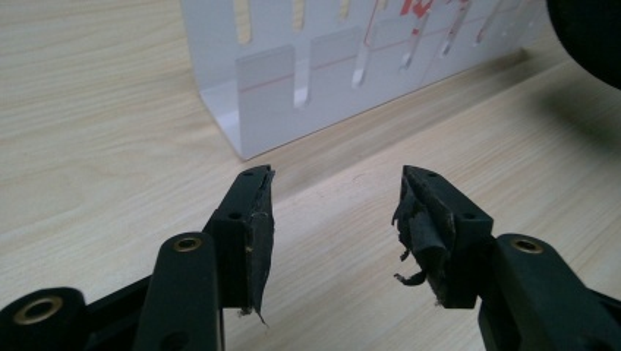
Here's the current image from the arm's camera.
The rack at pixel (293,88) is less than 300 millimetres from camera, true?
Yes.
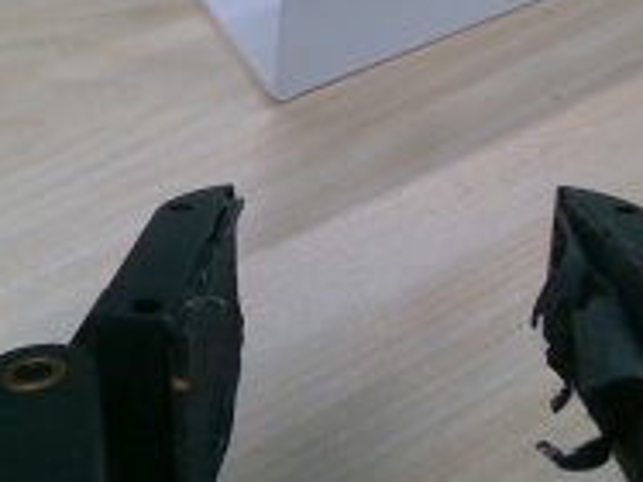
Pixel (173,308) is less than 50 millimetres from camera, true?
No.
